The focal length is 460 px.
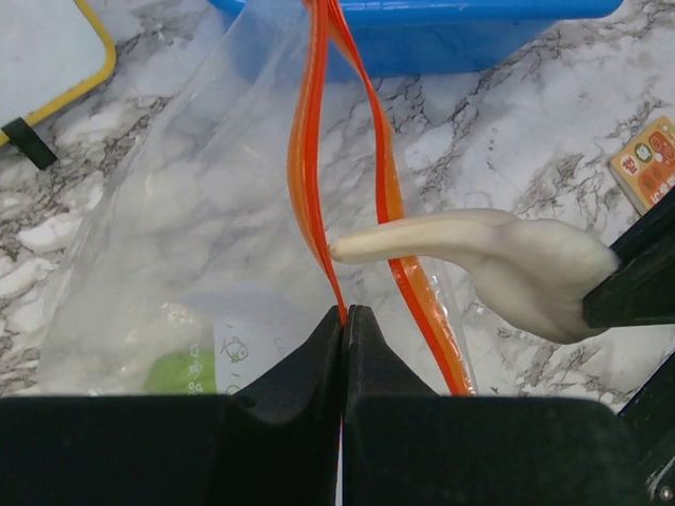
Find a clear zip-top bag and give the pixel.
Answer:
[160,242]

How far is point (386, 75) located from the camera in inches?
15.28

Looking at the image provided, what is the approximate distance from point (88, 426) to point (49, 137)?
347mm

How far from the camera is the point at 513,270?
0.519 ft

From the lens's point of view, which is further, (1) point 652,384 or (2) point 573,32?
(2) point 573,32

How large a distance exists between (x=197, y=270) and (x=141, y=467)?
0.305 m

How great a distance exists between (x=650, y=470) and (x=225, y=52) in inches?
19.89

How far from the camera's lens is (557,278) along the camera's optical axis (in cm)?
14.5

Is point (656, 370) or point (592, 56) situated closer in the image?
point (656, 370)

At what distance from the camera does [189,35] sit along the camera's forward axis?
0.359m

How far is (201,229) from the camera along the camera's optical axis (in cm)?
33.2

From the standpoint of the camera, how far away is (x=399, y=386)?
0.266ft

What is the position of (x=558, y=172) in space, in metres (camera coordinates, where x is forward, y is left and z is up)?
(0.422, -0.211, 0.077)

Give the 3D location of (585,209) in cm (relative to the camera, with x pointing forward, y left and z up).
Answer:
(42.1, -23.8, 4.2)

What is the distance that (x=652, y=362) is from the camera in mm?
405

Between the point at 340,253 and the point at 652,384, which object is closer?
the point at 340,253

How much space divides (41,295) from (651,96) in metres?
0.593

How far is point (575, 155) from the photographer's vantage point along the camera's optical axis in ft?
1.415
